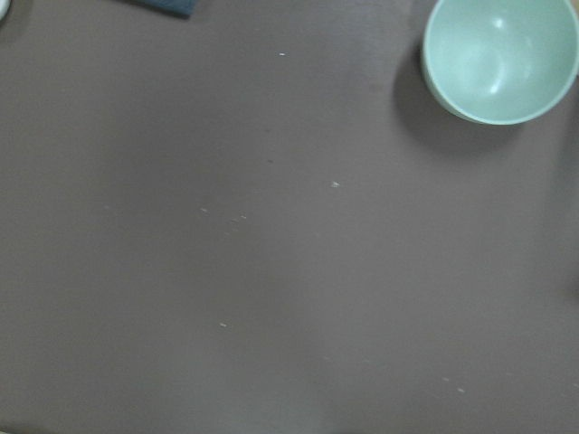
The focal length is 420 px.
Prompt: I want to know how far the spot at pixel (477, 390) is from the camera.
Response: ~421 mm

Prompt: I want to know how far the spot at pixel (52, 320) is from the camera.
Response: ~413 mm

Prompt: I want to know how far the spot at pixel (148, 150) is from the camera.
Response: ~407 mm

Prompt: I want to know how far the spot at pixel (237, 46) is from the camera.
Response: ~404 mm

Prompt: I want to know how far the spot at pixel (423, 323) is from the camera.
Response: ~417 mm

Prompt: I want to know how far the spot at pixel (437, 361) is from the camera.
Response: ~419 mm

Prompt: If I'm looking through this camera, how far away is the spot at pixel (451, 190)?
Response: ~411 mm

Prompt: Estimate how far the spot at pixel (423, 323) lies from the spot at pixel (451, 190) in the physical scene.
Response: ~135 mm

